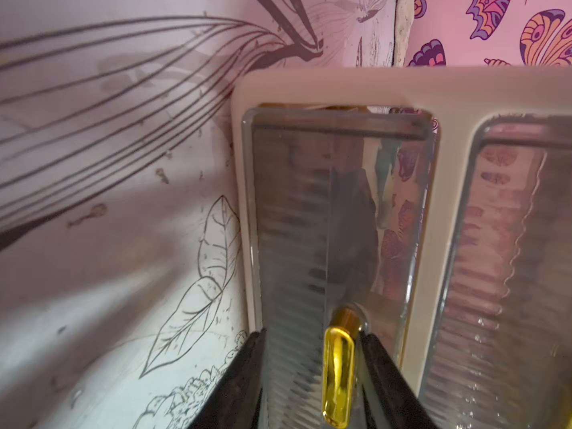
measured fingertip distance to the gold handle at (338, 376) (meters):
0.022
